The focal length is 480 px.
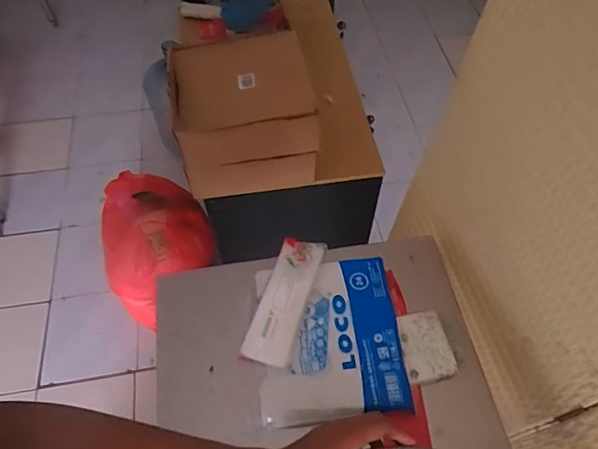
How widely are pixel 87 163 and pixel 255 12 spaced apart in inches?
42.71

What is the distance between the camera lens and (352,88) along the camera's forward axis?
3.609ft

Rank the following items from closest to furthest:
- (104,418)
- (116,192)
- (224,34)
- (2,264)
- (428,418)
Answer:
(104,418) < (428,418) < (224,34) < (116,192) < (2,264)

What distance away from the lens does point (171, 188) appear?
1.498m

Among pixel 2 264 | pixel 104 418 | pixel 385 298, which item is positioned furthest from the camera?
pixel 2 264

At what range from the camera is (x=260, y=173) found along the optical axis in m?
0.940

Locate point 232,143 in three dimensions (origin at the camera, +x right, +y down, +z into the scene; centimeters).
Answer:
(-12.1, -14.6, 86.3)

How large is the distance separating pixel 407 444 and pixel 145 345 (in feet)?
4.062

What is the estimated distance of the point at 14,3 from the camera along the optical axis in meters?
2.163

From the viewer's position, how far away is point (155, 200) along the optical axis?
150.9 centimetres

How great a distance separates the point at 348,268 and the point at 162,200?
2.929 feet

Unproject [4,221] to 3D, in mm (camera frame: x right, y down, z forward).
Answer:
(-1084, -11, 1779)

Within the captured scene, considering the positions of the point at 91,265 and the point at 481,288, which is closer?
the point at 481,288

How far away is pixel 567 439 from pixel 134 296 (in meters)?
1.137

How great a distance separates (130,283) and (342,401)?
0.863 m

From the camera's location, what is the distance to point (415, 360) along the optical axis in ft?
2.417

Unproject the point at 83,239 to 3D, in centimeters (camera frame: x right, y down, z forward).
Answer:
(-79.8, 5.7, 178.7)

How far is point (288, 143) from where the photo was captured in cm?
89.2

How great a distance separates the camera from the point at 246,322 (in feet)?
2.507

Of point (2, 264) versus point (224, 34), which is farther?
point (2, 264)

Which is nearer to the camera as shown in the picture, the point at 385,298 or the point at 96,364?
the point at 385,298

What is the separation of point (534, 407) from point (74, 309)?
1461mm

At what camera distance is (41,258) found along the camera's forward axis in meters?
1.746
